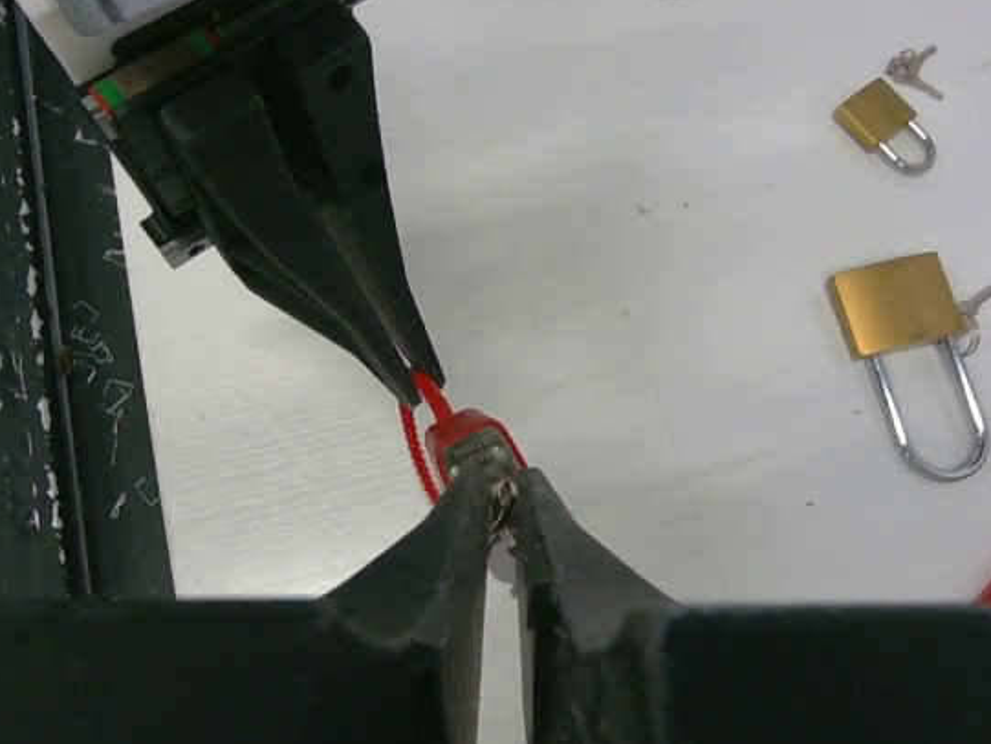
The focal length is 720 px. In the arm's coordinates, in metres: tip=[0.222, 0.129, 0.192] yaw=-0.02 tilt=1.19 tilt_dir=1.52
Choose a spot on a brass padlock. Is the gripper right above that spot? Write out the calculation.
Brass padlock: pixel (874, 114)
Spot straight below the gripper: (477, 563)
Error right in the image ≈ 0.221 m
Error up in the image ≈ 0.244 m
Image right, in the arm's axes = (cos(yaw), sin(yaw)) = (cos(-0.02), sin(-0.02)) = (1.000, -0.020)
Image up, in the arm's axes = (-sin(yaw), cos(yaw)) = (0.020, 1.000)
Move = error right × image right + error up × image up = 0.221 × (1.000, -0.020) + 0.244 × (0.020, 1.000) = (0.226, 0.240) m
New position = tip + move = (0.222, 0.129) + (0.226, 0.240) = (0.448, 0.369) m
Length of the move = √(0.226² + 0.240²) = 0.330 m
Lined up (within 0.02 m)? 0.330 ≥ 0.02, so no
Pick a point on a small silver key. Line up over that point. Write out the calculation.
Small silver key: pixel (903, 68)
Spot straight below the gripper: (477, 563)
Error right in the image ≈ 0.250 m
Error up in the image ≈ 0.286 m
Image right, in the arm's axes = (cos(yaw), sin(yaw)) = (cos(-0.02), sin(-0.02)) = (1.000, -0.020)
Image up, in the arm's axes = (-sin(yaw), cos(yaw)) = (0.020, 1.000)
Move = error right × image right + error up × image up = 0.250 × (1.000, -0.020) + 0.286 × (0.020, 1.000) = (0.256, 0.281) m
New position = tip + move = (0.222, 0.129) + (0.256, 0.281) = (0.478, 0.410) m
Length of the move = √(0.256² + 0.281²) = 0.380 m
Already lined up (within 0.02 m)? 0.380 ≥ 0.02, so no
